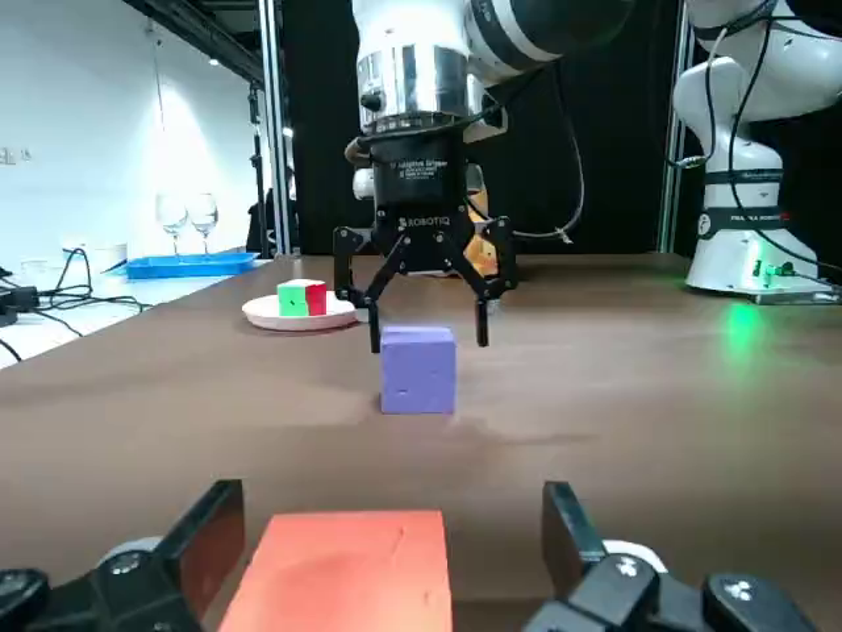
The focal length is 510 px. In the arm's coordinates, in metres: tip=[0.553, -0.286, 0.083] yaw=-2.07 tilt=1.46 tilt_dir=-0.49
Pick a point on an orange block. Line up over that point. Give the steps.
Orange block: pixel (344, 568)
Going straight down, the gripper lands at: (399, 556)
Gap right in the picture: about -0.017 m
Gap up in the picture: about -0.005 m
Picture right, in the arm's axes = (cos(yaw), sin(yaw)) = (cos(-2.07), sin(-2.07)) = (-0.479, -0.878)
Picture up, in the arm's axes = (-sin(yaw), cos(yaw)) = (0.878, -0.479)
Move = gap right * picture right + gap up * picture up = -0.017 * (-0.479, -0.878) + (-0.005) * (0.878, -0.479) = (0.004, 0.017) m
New position = tip + move = (0.553, -0.286) + (0.004, 0.017) = (0.557, -0.269) m
Distance to move = sqrt(0.004^2 + 0.017^2) = 0.017 m
Lined up before moving (within 0.02 m)? 0.017 < 0.02, so yes
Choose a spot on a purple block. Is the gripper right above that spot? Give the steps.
Purple block: pixel (419, 371)
Going straight down, the gripper lands at: (399, 556)
Gap right in the picture: about -0.001 m
Gap up in the picture: about 0.250 m
Picture right, in the arm's axes = (cos(yaw), sin(yaw)) = (cos(-2.07), sin(-2.07)) = (-0.479, -0.878)
Picture up, in the arm's axes = (-sin(yaw), cos(yaw)) = (0.878, -0.479)
Move = gap right * picture right + gap up * picture up = -0.001 * (-0.479, -0.878) + 0.250 * (0.878, -0.479) = (0.220, -0.119) m
New position = tip + move = (0.553, -0.286) + (0.220, -0.119) = (0.773, -0.405) m
Distance to move = sqrt(0.220^2 + (-0.119)^2) = 0.250 m
Lined up (within 0.02 m)? 0.250 >= 0.02, so no
